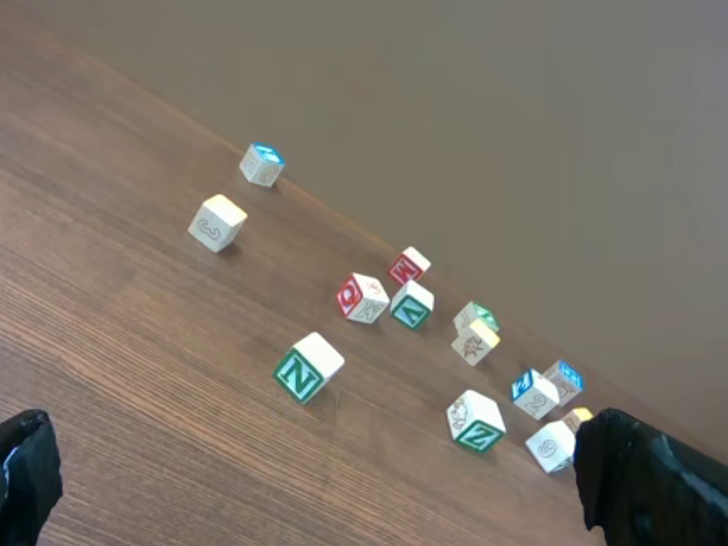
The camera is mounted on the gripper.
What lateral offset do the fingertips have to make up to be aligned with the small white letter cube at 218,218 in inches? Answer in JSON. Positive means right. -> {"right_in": -3.3}
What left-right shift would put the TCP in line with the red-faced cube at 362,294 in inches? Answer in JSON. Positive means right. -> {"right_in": 1.1}
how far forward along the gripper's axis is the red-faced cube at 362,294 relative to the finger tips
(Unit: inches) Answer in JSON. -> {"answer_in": 12.7}
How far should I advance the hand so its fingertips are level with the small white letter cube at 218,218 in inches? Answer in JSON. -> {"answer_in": 12.4}
